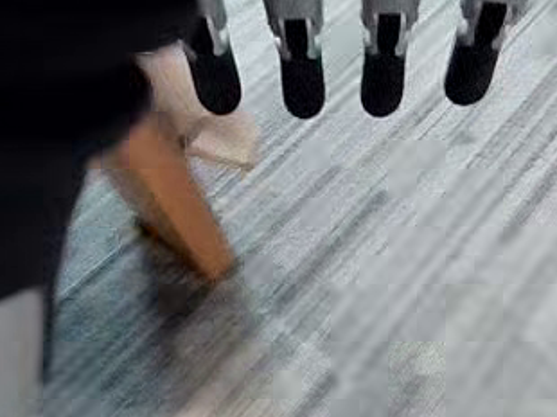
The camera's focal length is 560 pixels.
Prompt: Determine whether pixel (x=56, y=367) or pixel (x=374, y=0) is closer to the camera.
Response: Pixel (x=374, y=0)

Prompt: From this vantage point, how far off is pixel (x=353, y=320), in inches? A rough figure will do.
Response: 25 inches

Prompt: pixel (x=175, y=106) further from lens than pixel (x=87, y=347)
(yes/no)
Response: No

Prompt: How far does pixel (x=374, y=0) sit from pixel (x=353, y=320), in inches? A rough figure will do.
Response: 20 inches

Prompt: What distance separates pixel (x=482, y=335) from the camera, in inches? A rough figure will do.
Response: 23 inches

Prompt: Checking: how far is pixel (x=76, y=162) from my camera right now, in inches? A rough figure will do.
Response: 3 inches

